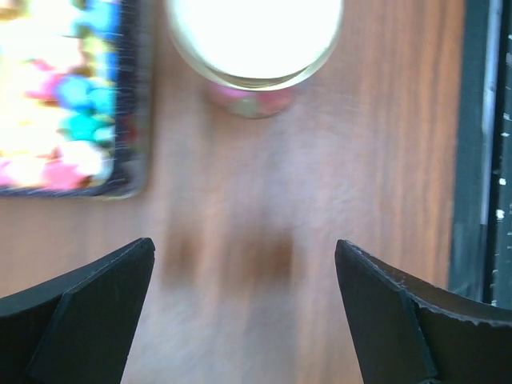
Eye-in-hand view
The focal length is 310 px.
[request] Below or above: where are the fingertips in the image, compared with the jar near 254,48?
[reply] Below
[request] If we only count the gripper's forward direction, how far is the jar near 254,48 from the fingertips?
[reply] About 69 millimeters
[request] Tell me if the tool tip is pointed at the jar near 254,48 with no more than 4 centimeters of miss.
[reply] No
